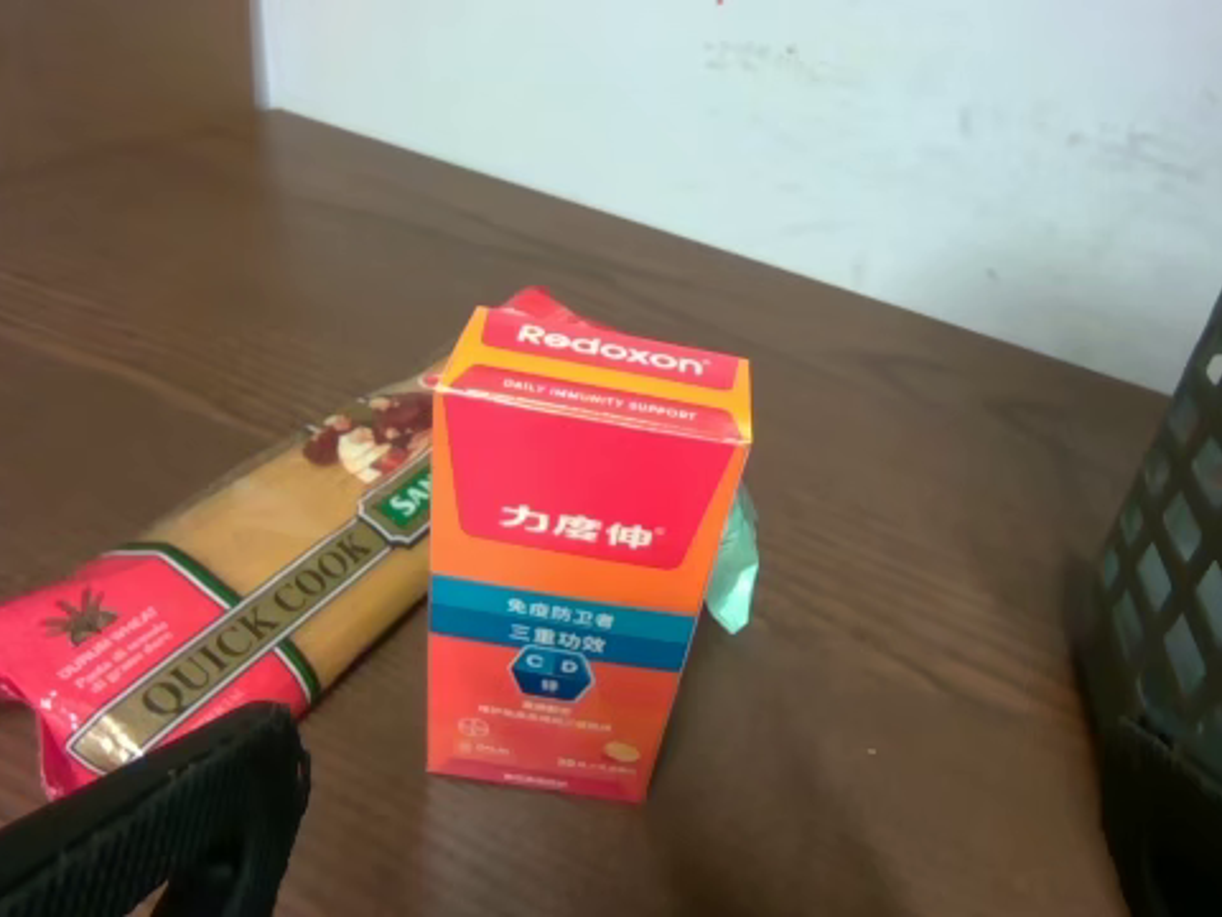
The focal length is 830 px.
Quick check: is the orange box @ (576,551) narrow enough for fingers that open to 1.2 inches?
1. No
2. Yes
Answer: 1
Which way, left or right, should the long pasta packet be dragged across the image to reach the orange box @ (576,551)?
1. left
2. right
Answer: 2
